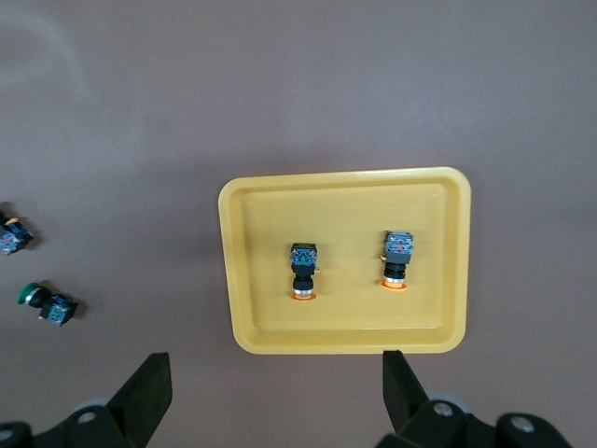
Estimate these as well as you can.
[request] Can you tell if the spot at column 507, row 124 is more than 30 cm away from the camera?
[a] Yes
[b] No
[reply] a
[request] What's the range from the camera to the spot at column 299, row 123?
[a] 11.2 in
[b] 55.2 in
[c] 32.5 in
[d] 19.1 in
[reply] d
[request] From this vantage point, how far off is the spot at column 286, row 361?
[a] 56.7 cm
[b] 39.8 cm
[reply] a
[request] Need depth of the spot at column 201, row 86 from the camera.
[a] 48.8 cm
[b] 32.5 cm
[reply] a
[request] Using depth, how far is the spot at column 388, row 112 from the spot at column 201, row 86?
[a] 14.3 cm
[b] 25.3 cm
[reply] b
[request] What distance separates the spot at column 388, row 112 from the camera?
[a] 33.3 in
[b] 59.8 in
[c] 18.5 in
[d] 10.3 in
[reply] c
